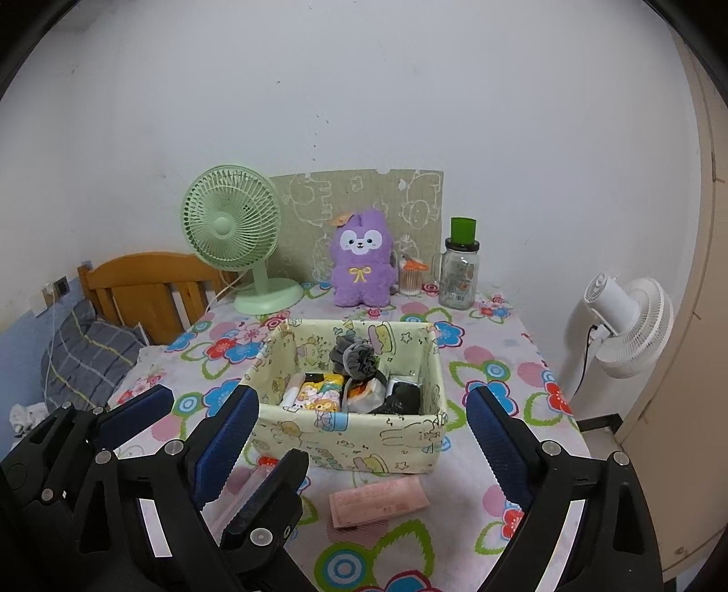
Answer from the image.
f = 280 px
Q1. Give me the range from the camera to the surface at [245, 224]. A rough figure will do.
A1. 0.46 m

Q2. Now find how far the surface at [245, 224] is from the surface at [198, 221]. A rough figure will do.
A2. 0.11 m

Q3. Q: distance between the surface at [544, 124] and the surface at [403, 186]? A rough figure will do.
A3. 0.42 m

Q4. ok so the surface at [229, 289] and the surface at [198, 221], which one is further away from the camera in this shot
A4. the surface at [229, 289]

